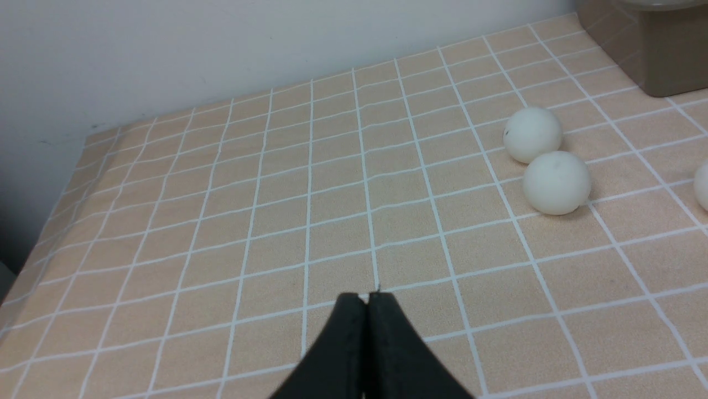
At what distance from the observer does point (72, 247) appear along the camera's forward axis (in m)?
0.431

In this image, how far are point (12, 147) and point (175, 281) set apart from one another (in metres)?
0.407

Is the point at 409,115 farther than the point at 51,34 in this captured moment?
No

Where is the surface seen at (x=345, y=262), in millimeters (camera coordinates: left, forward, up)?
(7, 337, -38)

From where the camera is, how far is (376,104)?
19.17 inches

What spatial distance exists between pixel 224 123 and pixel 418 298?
33.1 centimetres

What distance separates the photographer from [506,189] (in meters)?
0.350

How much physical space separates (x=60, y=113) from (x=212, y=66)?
0.639ft

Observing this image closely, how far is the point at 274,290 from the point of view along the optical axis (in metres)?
0.334

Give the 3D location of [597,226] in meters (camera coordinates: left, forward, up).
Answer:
(-0.147, 0.307, -0.012)

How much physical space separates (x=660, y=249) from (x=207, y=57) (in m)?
0.472

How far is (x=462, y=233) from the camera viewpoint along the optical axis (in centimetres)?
33.0

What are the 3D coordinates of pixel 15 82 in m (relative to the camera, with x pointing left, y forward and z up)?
(0.383, 0.563, 0.139)

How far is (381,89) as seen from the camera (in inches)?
19.95

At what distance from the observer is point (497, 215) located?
33.4cm

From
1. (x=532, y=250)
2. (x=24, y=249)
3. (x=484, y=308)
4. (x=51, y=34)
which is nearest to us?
(x=484, y=308)

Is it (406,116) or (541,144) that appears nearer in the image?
(541,144)

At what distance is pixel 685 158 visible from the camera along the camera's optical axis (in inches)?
12.99

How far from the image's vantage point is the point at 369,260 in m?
0.333

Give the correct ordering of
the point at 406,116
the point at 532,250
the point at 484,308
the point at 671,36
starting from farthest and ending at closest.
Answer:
the point at 406,116 → the point at 671,36 → the point at 532,250 → the point at 484,308

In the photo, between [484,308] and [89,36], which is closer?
[484,308]

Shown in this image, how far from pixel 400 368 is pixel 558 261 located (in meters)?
0.239

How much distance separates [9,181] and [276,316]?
0.532 metres
